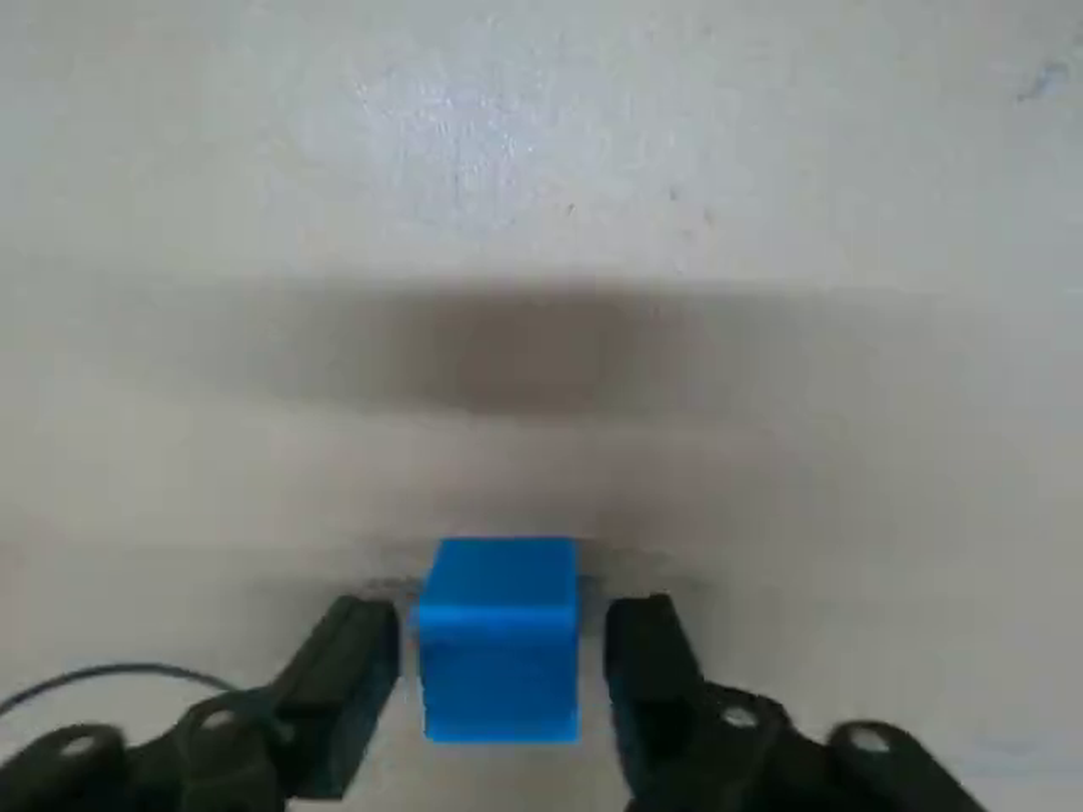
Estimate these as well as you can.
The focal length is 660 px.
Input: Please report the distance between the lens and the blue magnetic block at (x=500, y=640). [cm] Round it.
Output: 14
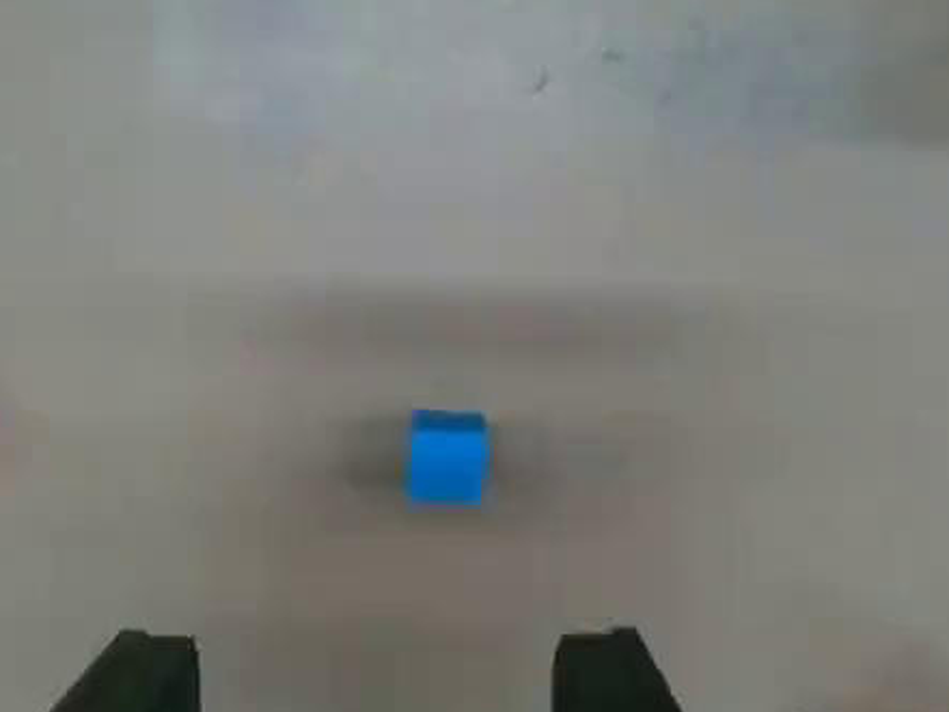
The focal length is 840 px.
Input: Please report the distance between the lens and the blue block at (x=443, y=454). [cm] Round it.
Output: 39
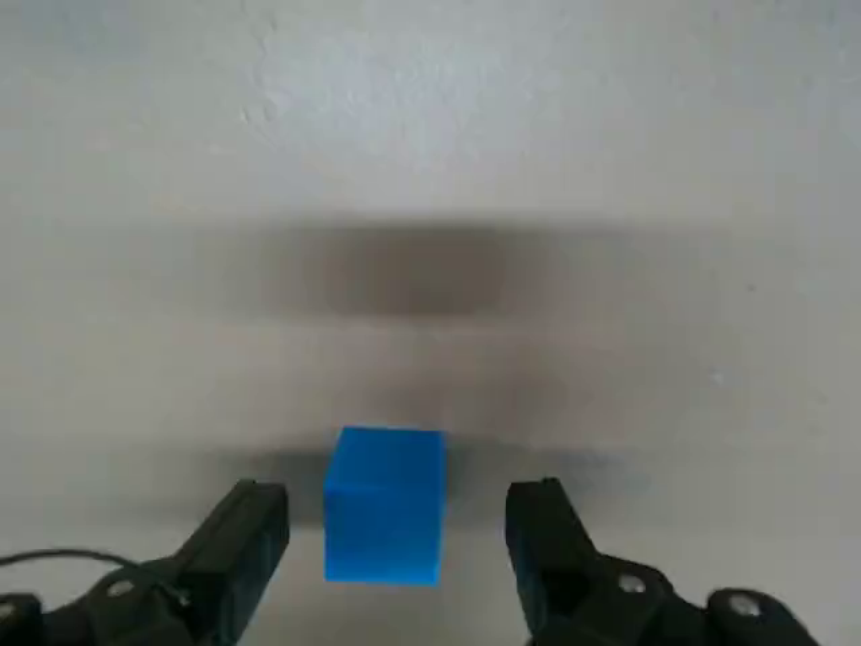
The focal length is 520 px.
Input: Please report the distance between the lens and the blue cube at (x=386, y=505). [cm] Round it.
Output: 14
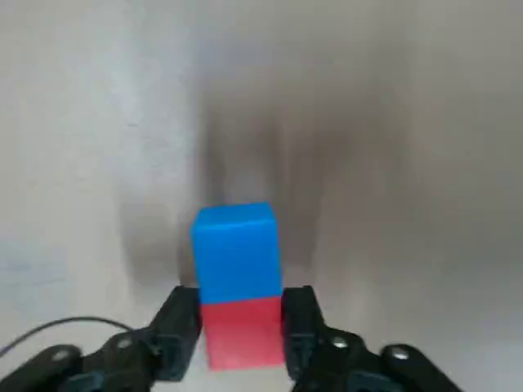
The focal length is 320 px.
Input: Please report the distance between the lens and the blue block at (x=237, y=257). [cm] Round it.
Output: 13
